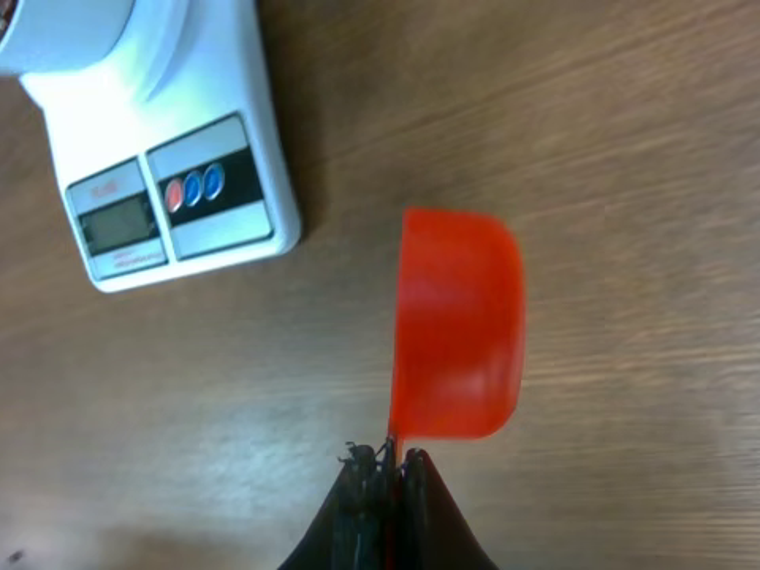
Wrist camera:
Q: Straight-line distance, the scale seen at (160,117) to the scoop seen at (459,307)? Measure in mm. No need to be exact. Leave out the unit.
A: 201
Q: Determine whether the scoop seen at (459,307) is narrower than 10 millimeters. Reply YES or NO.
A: NO
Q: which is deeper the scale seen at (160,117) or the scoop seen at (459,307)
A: scale
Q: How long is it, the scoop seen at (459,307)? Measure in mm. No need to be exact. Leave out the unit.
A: 51
